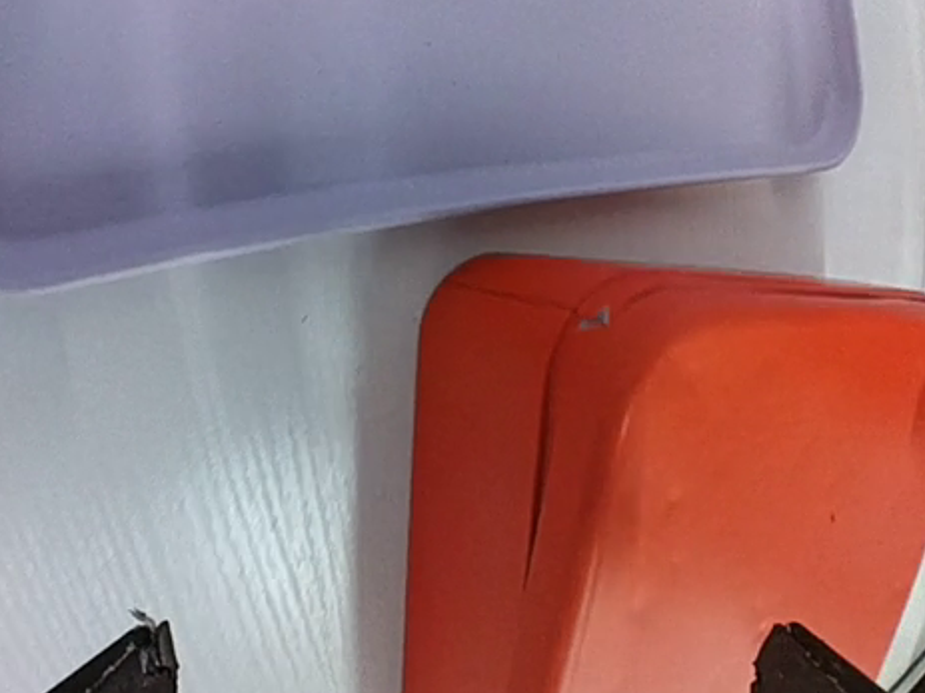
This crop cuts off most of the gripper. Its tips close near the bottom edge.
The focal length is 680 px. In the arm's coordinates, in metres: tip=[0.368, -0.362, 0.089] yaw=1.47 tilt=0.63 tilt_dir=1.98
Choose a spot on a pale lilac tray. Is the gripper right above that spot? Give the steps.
Pale lilac tray: at (128, 64)
Going straight down, the gripper lands at: (296, 509)
Gap right in the picture ~ -0.035 m
Gap up in the picture ~ 0.101 m
Picture right, in the arm's axes = (cos(yaw), sin(yaw)) = (cos(1.47), sin(1.47)) = (0.101, 0.995)
Picture up, in the arm's axes = (-sin(yaw), cos(yaw)) = (-0.995, 0.101)
Move = gap right * picture right + gap up * picture up = -0.035 * (0.101, 0.995) + 0.101 * (-0.995, 0.101) = (-0.104, -0.025) m
Goal = tip + move = (0.368, -0.362) + (-0.104, -0.025) = (0.264, -0.387) m
Distance to move = sqrt((-0.104)**2 + (-0.025)**2) = 0.107 m
Lined up (within 0.02 m)? 0.107 >= 0.02, so no
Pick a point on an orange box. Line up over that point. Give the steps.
Orange box: at (674, 460)
Going straight down, the gripper lands at: (296, 509)
Gap right in the picture ~ 0.049 m
Gap up in the picture ~ 0.024 m
Picture right, in the arm's axes = (cos(yaw), sin(yaw)) = (cos(1.47), sin(1.47)) = (0.101, 0.995)
Picture up, in the arm's axes = (-sin(yaw), cos(yaw)) = (-0.995, 0.101)
Move = gap right * picture right + gap up * picture up = 0.049 * (0.101, 0.995) + 0.024 * (-0.995, 0.101) = (-0.019, 0.051) m
Goal = tip + move = (0.368, -0.362) + (-0.019, 0.051) = (0.349, -0.311) m
Distance to move = sqrt((-0.019)**2 + 0.051**2) = 0.054 m
Lined up to begin with (within 0.02 m)? 0.054 >= 0.02, so no
